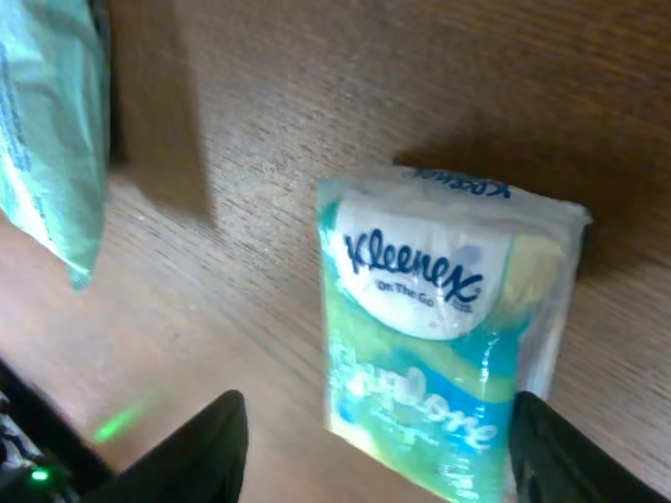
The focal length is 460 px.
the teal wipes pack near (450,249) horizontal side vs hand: Right
